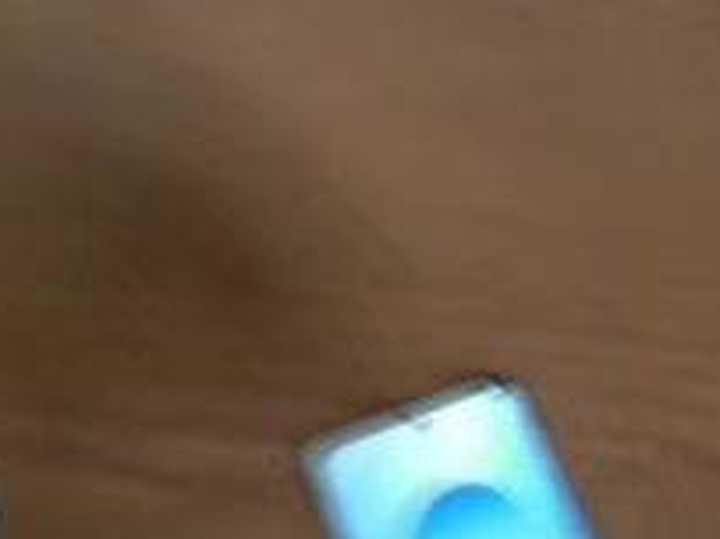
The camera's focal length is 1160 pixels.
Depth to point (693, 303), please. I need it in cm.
Approximately 43.7 cm.
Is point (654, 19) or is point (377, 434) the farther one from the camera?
I think point (654, 19).
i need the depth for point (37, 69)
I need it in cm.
Around 42.4 cm.
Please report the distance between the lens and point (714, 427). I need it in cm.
Point (714, 427) sits about 41.5 cm away.
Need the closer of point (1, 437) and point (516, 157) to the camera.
The nearer one is point (1, 437).
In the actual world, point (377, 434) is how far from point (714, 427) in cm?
Around 12.8 cm, point to point.
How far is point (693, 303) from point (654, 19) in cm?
Approximately 14.2 cm.
